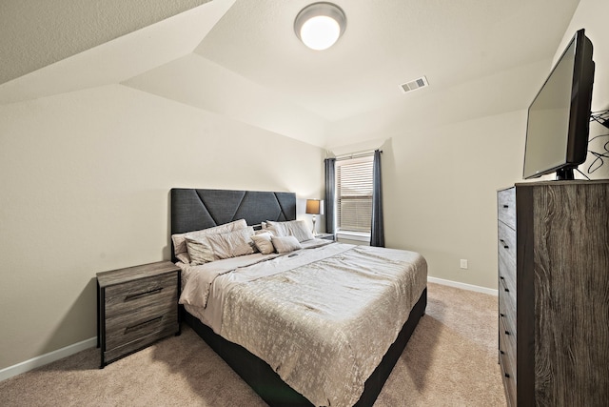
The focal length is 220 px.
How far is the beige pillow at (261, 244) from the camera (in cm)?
274.8
